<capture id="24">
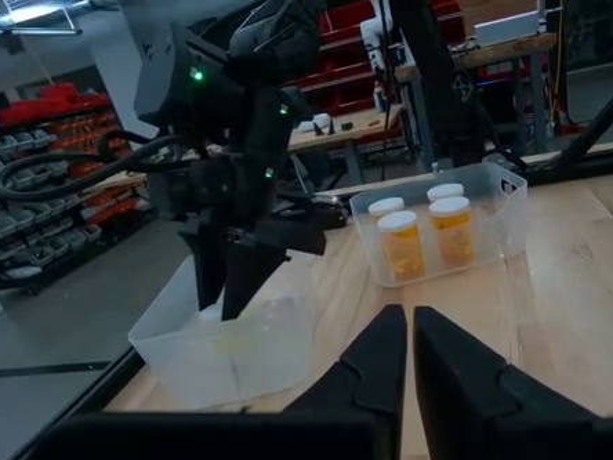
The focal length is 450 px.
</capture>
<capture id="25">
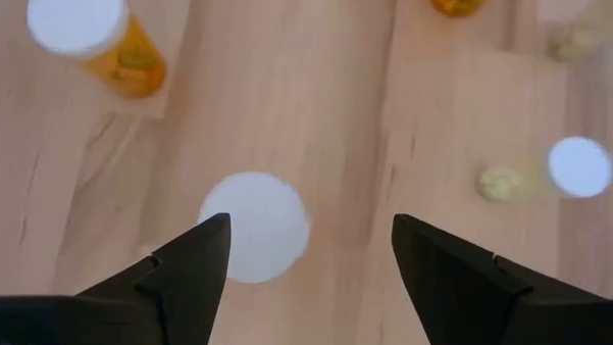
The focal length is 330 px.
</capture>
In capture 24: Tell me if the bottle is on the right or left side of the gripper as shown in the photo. Right
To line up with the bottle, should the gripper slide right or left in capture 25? Left
